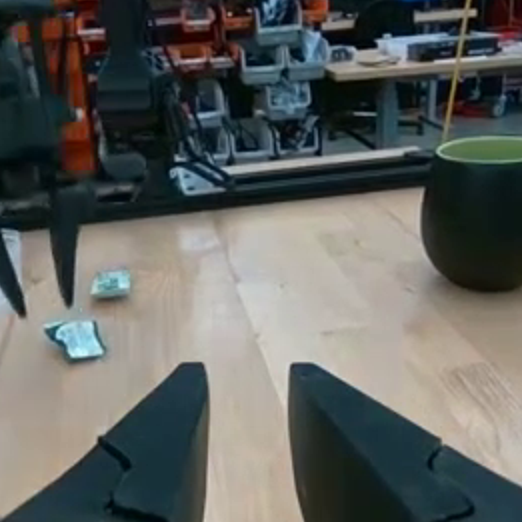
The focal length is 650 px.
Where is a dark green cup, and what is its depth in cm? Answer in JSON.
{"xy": [505, 193], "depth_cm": 45.6}
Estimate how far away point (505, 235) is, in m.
0.465
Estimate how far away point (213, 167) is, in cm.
79.4
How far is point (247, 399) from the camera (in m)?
0.405
